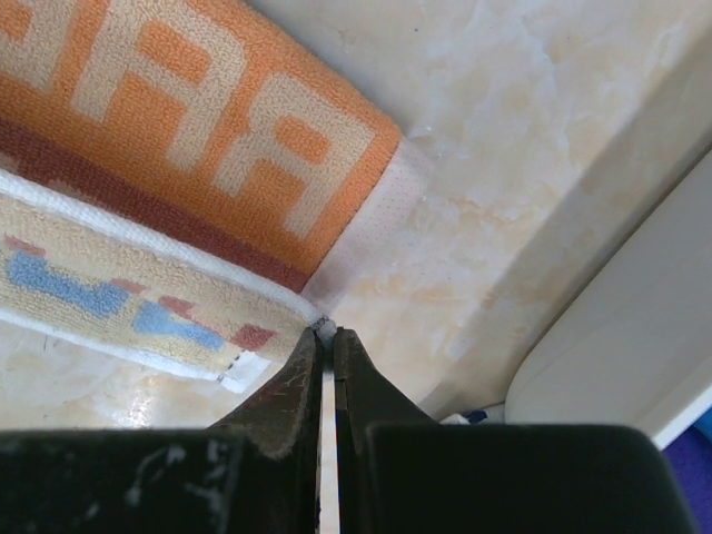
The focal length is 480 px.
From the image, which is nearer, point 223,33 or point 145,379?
point 223,33

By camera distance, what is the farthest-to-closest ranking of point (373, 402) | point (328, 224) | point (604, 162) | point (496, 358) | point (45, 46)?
point (496, 358)
point (604, 162)
point (328, 224)
point (45, 46)
point (373, 402)

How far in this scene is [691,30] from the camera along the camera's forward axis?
6.90 inches

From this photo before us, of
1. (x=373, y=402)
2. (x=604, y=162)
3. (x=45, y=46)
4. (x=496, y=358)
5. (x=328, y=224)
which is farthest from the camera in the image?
(x=496, y=358)

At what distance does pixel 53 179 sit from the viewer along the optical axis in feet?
0.461

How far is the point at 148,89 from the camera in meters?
0.137

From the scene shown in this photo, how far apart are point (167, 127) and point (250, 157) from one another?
1.03 inches

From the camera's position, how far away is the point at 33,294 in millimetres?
154

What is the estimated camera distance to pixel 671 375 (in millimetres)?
157

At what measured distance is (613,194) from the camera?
203 mm

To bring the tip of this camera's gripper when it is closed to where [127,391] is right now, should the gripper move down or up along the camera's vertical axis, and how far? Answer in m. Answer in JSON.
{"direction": "down", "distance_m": 0.028}

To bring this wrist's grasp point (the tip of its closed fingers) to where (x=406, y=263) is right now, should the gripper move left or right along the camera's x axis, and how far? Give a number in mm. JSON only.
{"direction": "right", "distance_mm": 27}

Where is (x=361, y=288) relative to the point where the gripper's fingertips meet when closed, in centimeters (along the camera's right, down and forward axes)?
(0.9, -1.3, 4.5)

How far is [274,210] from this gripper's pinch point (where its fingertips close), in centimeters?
4.8

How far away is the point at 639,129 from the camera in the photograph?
19.0cm

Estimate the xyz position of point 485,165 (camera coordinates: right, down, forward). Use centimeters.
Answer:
(4.8, -3.8, 18.1)

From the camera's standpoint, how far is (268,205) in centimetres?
16.2

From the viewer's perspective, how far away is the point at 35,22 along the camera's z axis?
0.123 meters

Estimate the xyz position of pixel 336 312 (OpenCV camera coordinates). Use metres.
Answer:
(-0.008, 0.018, 0.197)

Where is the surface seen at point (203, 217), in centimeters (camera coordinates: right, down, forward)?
(-5.1, -1.6, 15.9)

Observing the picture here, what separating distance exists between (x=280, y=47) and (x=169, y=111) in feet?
0.124

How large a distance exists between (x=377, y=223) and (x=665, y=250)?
114 millimetres

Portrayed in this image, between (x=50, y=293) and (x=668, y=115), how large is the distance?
9.30 inches

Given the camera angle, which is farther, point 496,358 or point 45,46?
point 496,358

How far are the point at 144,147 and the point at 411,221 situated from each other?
0.316 ft

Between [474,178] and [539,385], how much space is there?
98mm

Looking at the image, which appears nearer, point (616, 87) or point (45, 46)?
point (45, 46)
